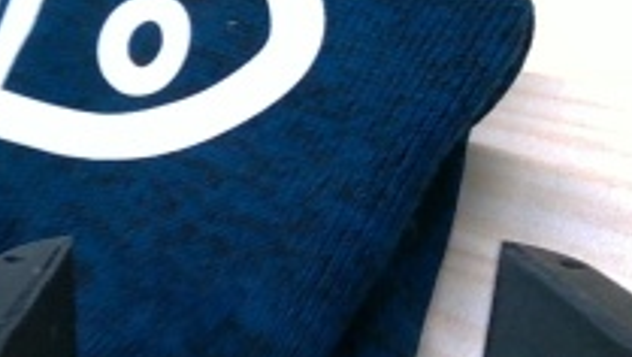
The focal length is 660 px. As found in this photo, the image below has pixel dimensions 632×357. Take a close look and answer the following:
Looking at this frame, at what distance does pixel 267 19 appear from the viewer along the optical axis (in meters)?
0.13

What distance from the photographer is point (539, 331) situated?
87mm

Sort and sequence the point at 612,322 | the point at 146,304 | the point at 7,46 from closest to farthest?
the point at 612,322
the point at 146,304
the point at 7,46

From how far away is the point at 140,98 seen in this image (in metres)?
0.13

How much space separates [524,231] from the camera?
0.475ft

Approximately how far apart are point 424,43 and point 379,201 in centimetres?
3.0

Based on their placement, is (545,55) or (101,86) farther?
(545,55)

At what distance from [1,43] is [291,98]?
0.07m

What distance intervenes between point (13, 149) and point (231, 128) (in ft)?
0.14

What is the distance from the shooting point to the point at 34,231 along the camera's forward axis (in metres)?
0.12

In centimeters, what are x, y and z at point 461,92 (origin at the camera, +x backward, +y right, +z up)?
(-11.5, 2.3, 1.4)

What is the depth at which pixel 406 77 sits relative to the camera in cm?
11.7

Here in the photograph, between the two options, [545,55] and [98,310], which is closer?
[98,310]

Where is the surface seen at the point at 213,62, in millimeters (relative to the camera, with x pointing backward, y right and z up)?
(-125, -20, 22)

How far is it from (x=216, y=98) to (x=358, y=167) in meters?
0.03

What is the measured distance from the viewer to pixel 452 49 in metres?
0.12

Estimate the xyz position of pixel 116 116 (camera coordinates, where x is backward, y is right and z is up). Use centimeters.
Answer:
(-12.7, -3.9, 1.2)

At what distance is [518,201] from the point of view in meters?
0.15

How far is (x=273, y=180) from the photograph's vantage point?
114mm

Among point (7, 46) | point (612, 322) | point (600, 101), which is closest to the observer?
point (612, 322)

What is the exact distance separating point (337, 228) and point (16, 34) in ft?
0.27

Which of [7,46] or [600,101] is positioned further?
[600,101]

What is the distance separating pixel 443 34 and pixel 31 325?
0.08 metres
